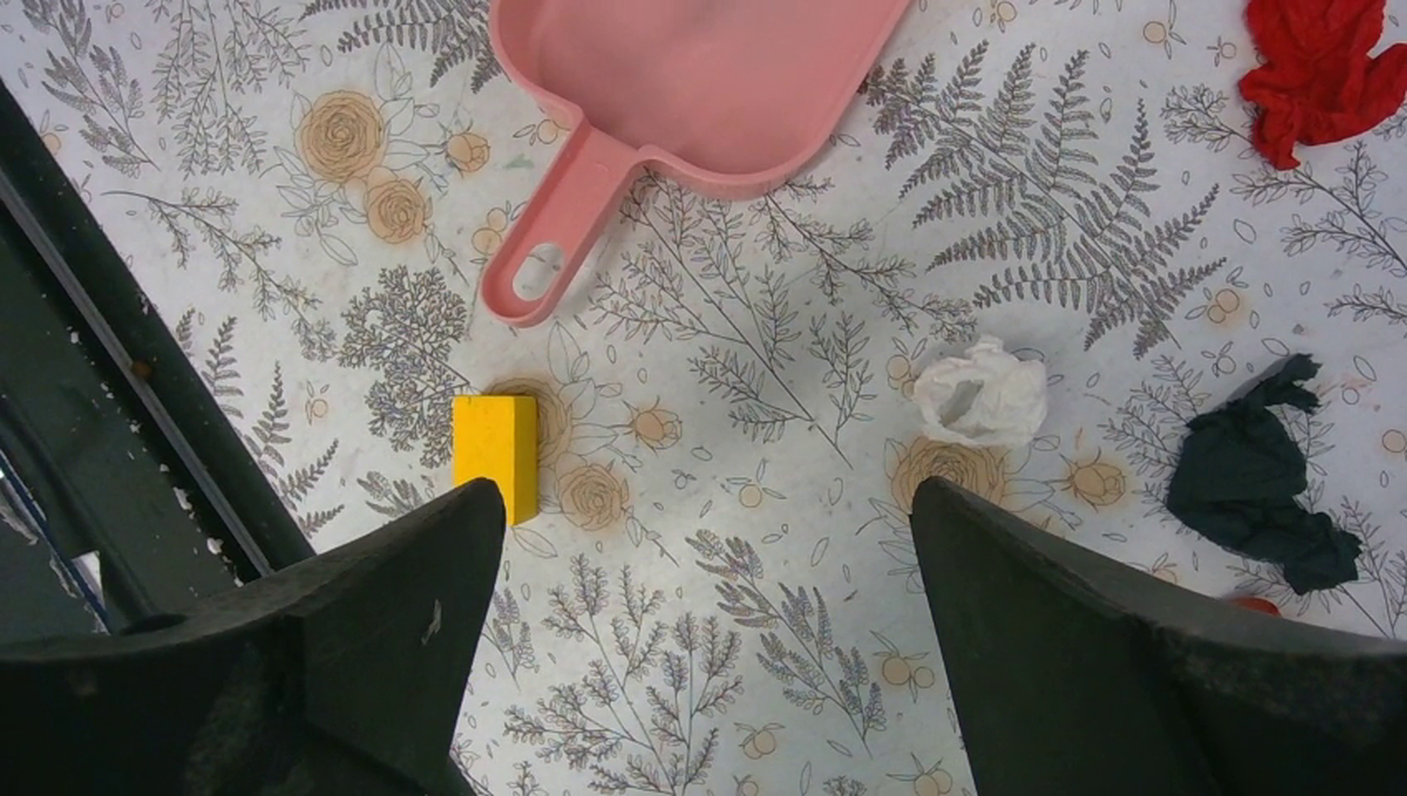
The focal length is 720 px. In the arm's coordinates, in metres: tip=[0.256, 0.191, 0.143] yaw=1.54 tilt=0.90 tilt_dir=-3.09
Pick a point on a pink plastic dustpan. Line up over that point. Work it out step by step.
Pink plastic dustpan: pixel (701, 87)
Going straight down, the gripper lands at: (747, 460)
Gap right in the image ~ -0.018 m
Gap up in the image ~ 0.151 m
Image right, in the arm's axes = (cos(yaw), sin(yaw)) = (cos(1.54), sin(1.54)) = (0.031, 1.000)
Image up, in the arm's axes = (-sin(yaw), cos(yaw)) = (-1.000, 0.031)
Move = gap right * image right + gap up * image up = -0.018 * (0.031, 1.000) + 0.151 * (-1.000, 0.031) = (-0.152, -0.013) m
Target = tip + move = (0.256, 0.191) + (-0.152, -0.013) = (0.104, 0.178) m
Length of the move = sqrt((-0.152)**2 + (-0.013)**2) = 0.153 m
Already lined up (within 0.02 m)? 0.153 >= 0.02, so no
